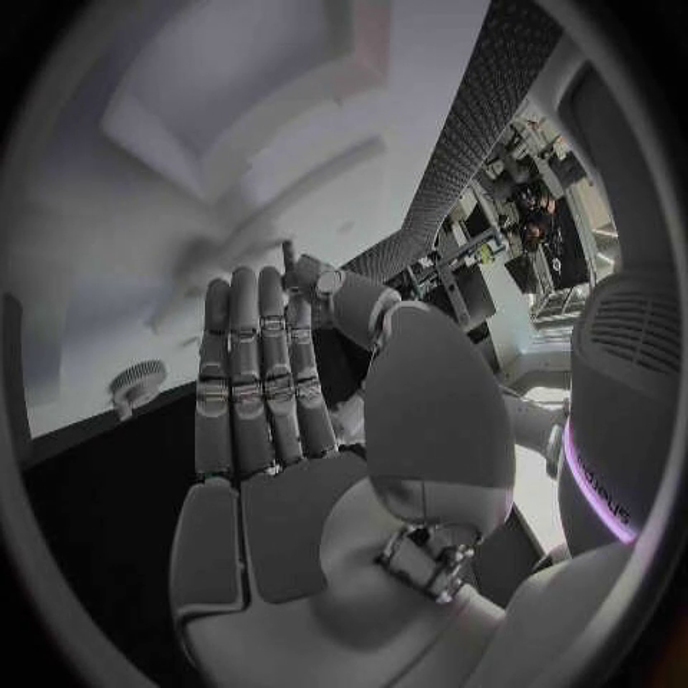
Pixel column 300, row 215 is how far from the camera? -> 10.6 centimeters.
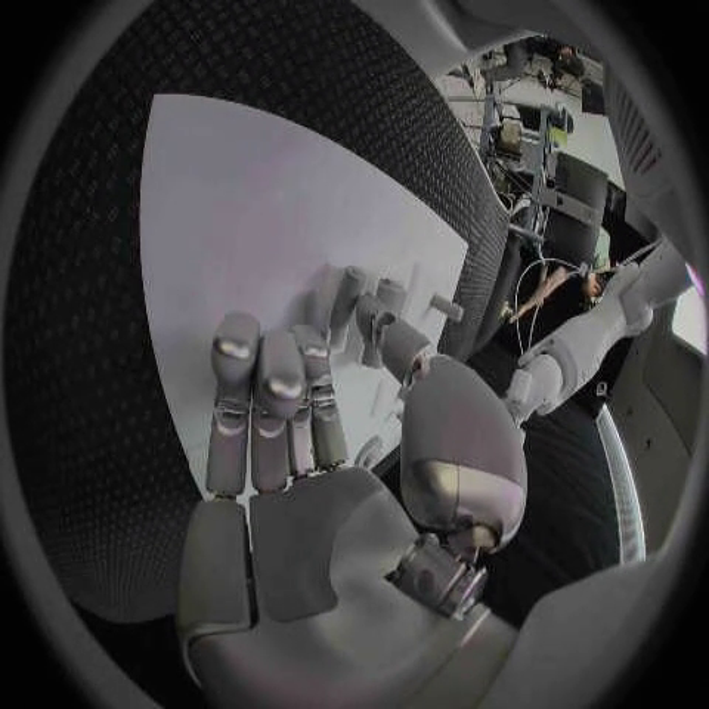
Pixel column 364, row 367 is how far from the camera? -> 21.9 centimeters.
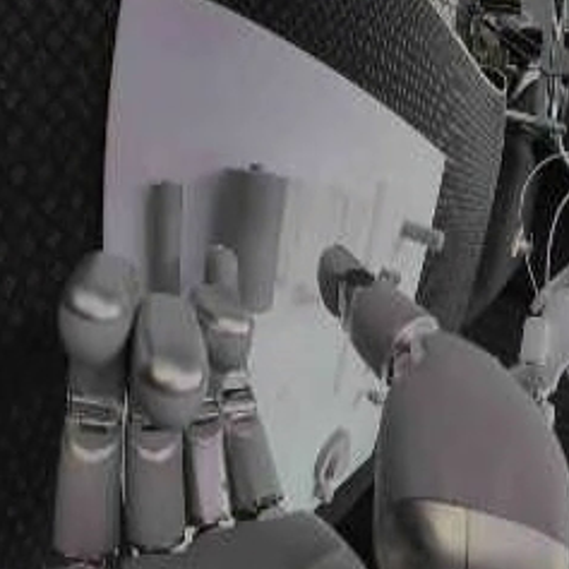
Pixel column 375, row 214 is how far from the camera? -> 28.6 centimeters.
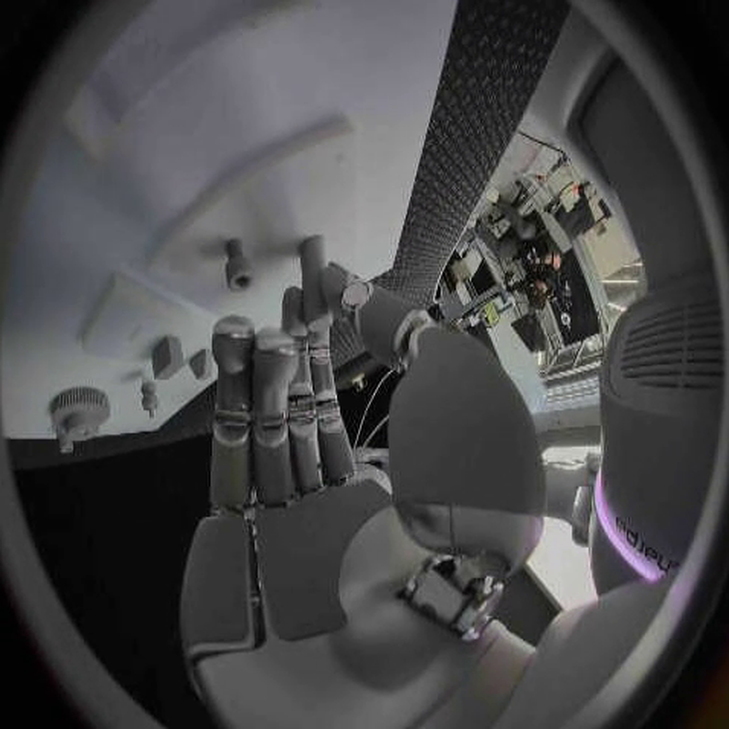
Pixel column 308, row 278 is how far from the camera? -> 10.7 centimeters.
